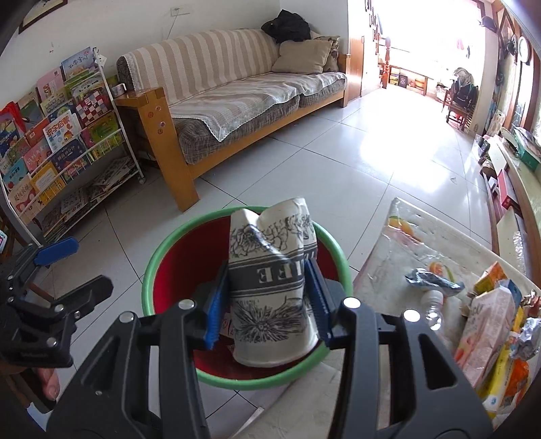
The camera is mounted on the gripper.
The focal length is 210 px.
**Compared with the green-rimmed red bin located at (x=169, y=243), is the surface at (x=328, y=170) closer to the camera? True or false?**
false

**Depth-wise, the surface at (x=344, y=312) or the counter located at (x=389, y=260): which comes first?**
the surface at (x=344, y=312)

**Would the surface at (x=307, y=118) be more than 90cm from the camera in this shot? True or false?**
true

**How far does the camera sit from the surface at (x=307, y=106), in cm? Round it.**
about 133cm

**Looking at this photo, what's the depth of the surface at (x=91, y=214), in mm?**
about 1012mm

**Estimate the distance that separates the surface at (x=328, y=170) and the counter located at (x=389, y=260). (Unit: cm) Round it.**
about 93cm

